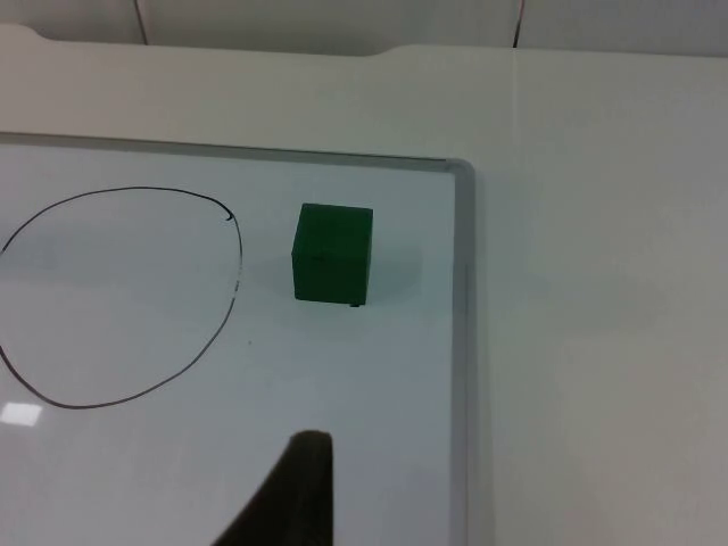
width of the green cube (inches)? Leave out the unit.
2.0
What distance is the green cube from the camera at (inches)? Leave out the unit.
17.7
